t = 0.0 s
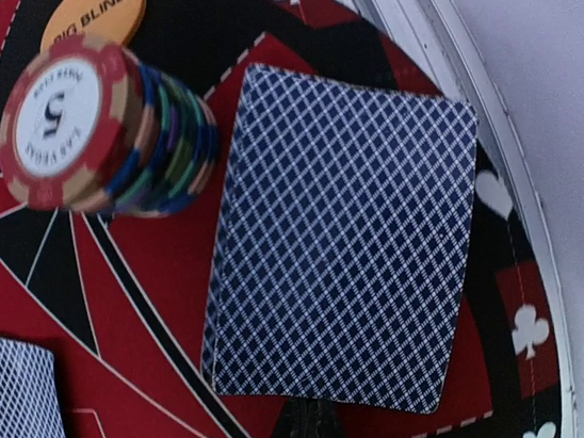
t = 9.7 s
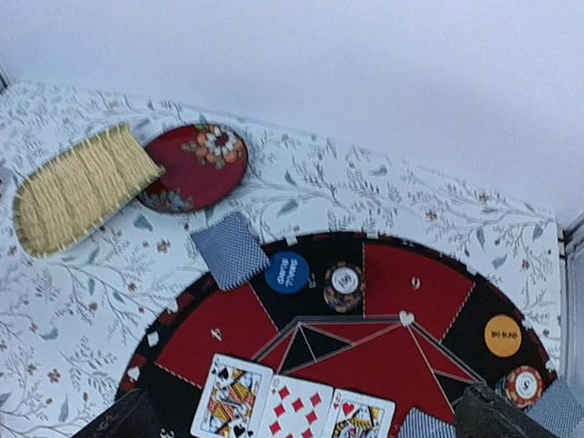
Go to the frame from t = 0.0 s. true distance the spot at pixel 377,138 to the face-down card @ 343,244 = 1 inch
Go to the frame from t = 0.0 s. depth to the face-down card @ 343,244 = 3 inches
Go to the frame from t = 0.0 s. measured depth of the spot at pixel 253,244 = 3 inches
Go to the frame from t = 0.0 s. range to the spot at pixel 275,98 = 4 inches
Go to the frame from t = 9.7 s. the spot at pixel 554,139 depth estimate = 14 inches
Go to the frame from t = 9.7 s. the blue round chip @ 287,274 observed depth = 15 inches
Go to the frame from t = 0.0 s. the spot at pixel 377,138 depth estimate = 3 inches
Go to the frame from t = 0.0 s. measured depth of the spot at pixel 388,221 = 3 inches
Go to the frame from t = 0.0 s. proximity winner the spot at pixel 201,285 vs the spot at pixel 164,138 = the spot at pixel 164,138
